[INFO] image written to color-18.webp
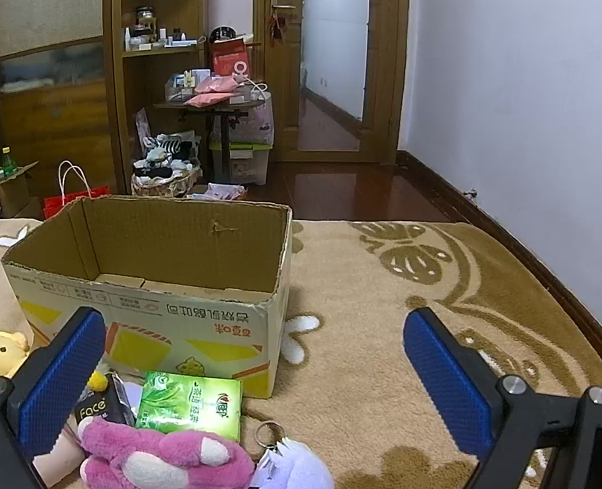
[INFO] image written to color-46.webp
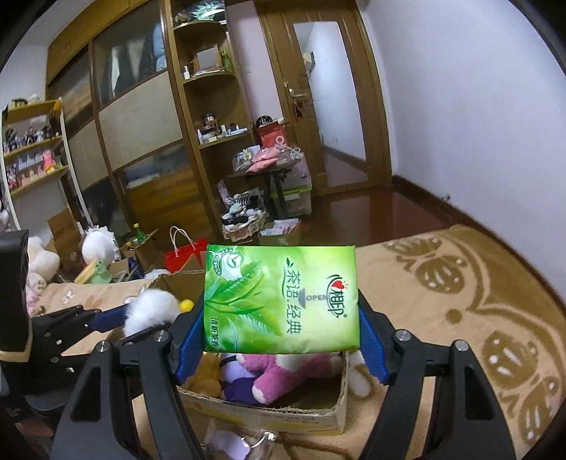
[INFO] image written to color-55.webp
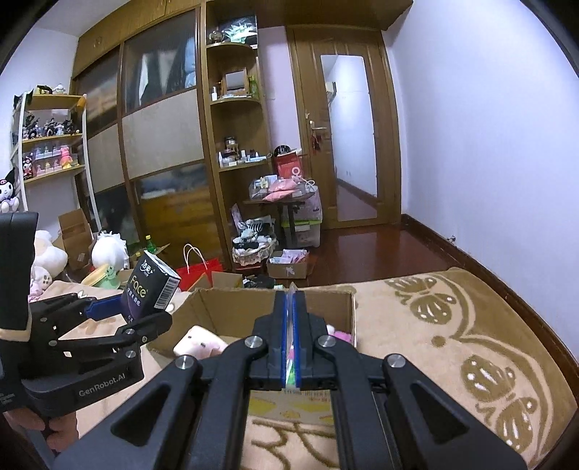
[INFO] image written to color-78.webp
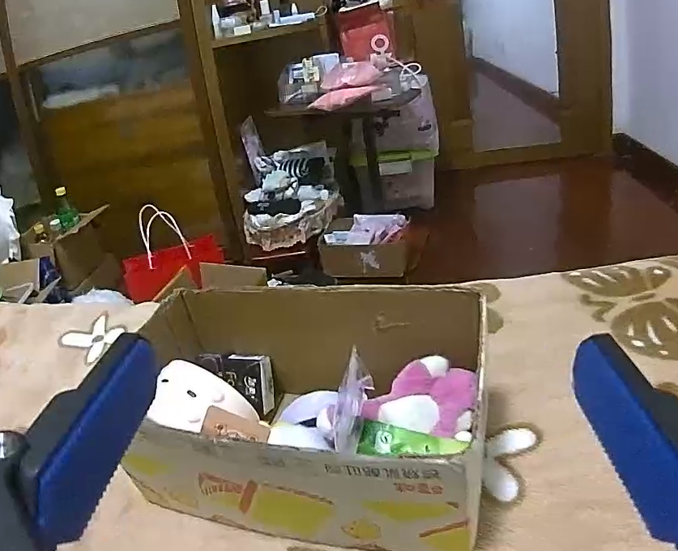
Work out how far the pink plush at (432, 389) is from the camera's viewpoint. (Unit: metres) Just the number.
0.33
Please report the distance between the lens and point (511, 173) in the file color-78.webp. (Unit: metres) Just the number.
1.97
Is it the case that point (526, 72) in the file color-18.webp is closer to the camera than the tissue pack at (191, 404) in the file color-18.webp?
No.
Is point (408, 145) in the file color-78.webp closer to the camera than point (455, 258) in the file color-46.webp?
No.
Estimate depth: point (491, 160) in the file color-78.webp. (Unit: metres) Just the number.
2.03
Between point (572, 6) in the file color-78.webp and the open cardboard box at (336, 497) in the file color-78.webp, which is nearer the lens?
open cardboard box at (336, 497) in the file color-78.webp
